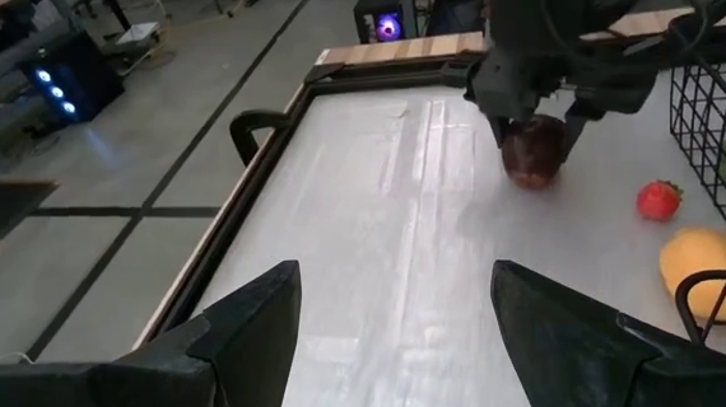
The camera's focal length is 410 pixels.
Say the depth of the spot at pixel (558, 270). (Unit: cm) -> I'd estimate 37.8 centimetres.
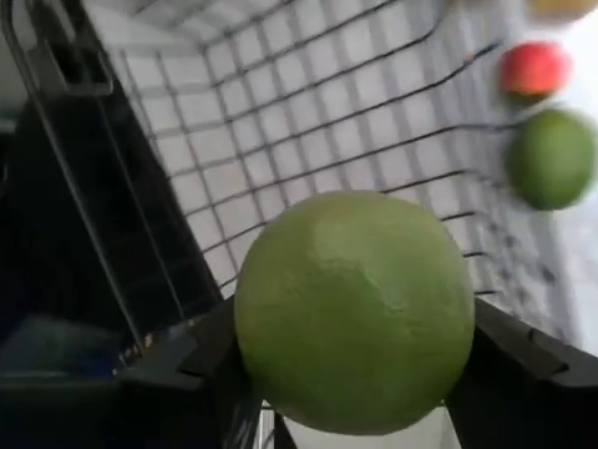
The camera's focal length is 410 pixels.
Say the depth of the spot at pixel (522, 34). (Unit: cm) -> I'd estimate 22.9 centimetres.
